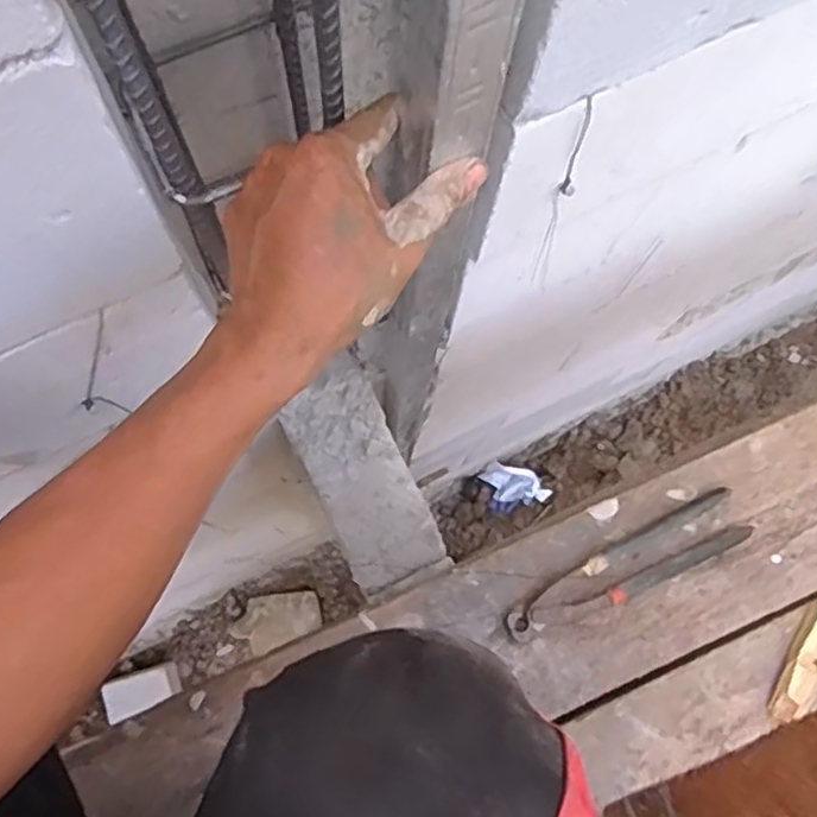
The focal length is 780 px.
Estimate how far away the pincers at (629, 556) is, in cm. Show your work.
Opposite edges: (504, 631), (728, 510)
True span ~ 20.8 cm
Span in pixels = sqrt((728 - 504)**2 + (631 - 510)**2) = 255 px
Depth = focal length * true span / span in pixels = 780 * 20.8 / 255 = 63.6 cm
